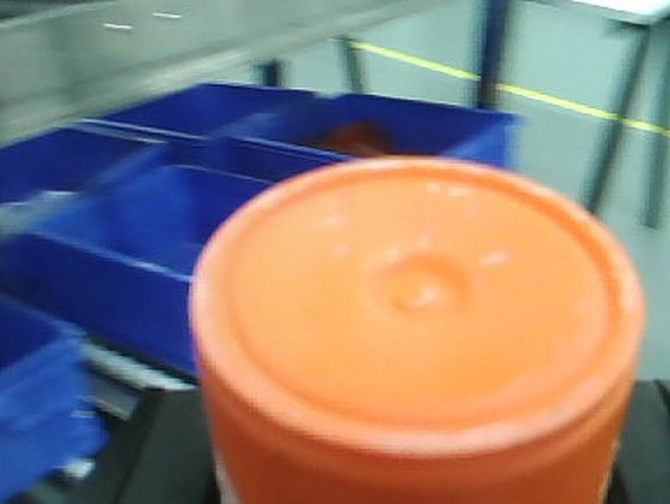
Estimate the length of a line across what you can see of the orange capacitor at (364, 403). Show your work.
Real span ≈ 4.1 cm
Opposite edges: (205, 403), (627, 403)
Span in the image = 627 - 205 = 422 px
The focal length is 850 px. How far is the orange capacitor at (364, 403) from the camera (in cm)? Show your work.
Depth = focal length · real span / span in the image = 850 · 4.1 / 422 = 8.3 cm
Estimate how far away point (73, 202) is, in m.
1.457
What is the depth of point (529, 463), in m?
0.075
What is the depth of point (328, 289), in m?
0.087
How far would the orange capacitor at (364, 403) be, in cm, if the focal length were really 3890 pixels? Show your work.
Depth = focal length · real span / span in the image = 3890 · 4.1 / 422 = 37.8 cm
